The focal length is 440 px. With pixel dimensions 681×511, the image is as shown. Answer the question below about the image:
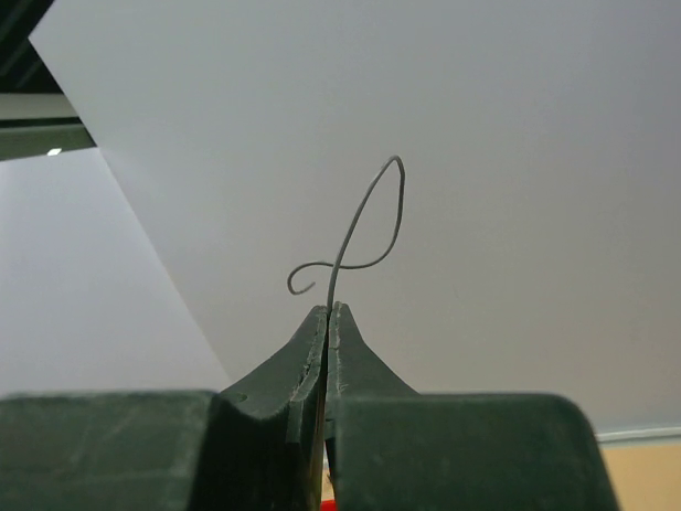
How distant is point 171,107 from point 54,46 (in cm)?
35.1

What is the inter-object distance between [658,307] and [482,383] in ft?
1.054

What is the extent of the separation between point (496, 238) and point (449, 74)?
268 mm

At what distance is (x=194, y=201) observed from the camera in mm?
960

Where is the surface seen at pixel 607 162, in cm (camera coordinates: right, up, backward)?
(37.5, 13.0, -60.3)

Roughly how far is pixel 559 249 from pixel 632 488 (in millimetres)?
363

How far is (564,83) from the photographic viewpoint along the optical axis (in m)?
0.589

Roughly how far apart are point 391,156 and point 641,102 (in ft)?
1.162

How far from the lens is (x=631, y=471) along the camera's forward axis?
0.646 meters

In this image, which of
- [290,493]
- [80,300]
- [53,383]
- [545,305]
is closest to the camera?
[290,493]

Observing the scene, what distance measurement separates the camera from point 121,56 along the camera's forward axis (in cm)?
90.6

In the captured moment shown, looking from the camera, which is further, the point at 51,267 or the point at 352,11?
the point at 51,267

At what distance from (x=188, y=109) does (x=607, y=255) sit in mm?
802

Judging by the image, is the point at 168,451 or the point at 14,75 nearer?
the point at 168,451

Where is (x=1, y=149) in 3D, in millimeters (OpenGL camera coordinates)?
(-706, 221, -909)

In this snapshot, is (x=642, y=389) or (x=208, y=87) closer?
(x=642, y=389)

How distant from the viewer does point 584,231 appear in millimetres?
649

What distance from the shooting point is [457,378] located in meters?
0.843

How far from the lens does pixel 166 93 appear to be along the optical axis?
89.1cm

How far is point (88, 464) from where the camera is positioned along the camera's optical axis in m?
0.031

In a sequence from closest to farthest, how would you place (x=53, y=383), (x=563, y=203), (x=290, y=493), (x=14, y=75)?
(x=290, y=493), (x=563, y=203), (x=53, y=383), (x=14, y=75)

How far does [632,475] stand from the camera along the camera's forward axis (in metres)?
0.640

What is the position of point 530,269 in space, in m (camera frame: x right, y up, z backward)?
(0.310, -0.023, -0.706)
